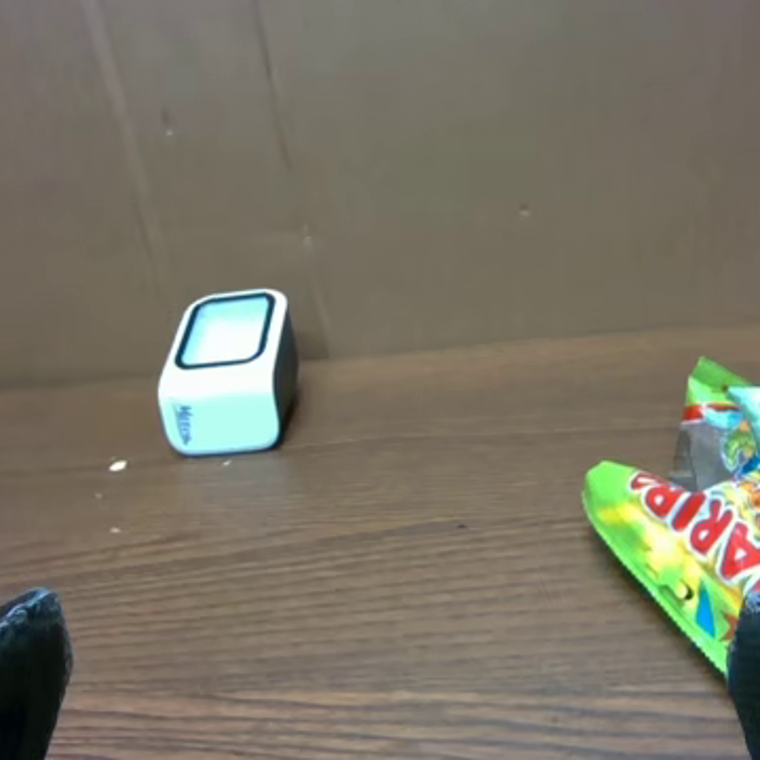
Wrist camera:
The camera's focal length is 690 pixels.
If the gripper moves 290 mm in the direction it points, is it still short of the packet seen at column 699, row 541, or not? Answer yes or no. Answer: No
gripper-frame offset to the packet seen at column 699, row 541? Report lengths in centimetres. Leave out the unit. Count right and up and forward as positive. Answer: [13.3, -11.9, 17.2]
